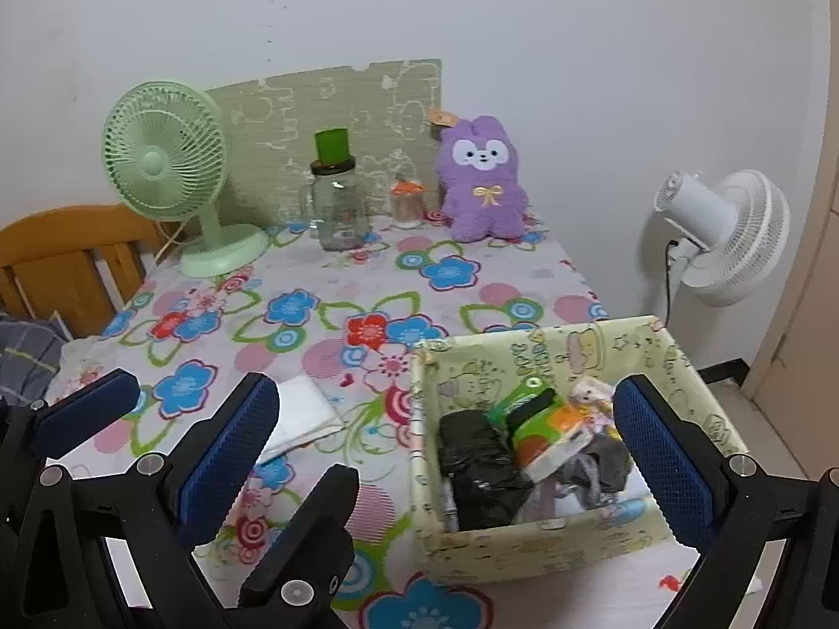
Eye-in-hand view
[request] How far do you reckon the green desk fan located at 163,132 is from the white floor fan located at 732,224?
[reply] 93.6 cm
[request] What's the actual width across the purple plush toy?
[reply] 12.1 cm
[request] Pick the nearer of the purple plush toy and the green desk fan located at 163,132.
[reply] the green desk fan
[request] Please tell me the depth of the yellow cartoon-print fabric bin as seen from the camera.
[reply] 29.6 cm
